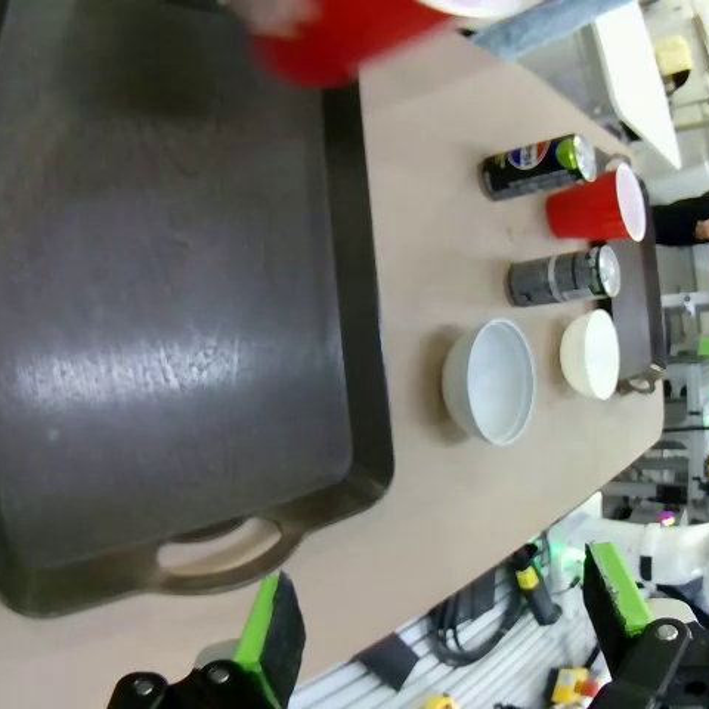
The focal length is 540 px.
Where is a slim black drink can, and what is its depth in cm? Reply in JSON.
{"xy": [556, 163], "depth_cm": 46.4}
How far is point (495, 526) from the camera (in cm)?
53.8
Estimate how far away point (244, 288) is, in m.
0.333
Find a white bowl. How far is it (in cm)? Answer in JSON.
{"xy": [489, 365], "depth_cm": 51.1}
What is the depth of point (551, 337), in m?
0.622
